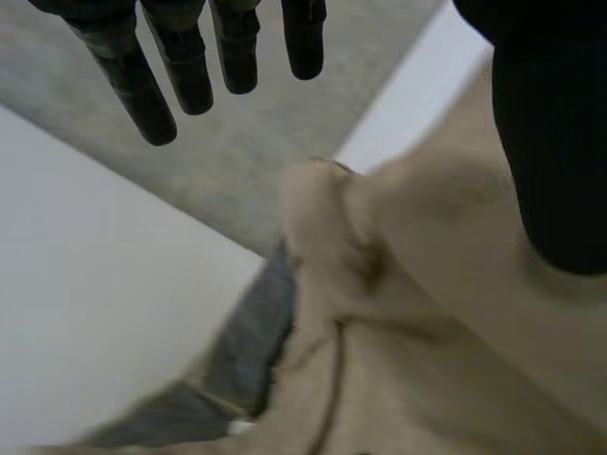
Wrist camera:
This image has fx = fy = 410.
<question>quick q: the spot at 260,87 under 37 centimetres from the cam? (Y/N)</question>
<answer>N</answer>
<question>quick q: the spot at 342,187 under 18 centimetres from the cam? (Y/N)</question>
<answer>N</answer>
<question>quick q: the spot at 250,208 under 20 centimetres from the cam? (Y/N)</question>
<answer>N</answer>
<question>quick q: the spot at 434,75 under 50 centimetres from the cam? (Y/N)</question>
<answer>Y</answer>
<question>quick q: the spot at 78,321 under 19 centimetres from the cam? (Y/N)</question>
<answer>N</answer>
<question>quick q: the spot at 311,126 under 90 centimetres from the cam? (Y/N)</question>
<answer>Y</answer>
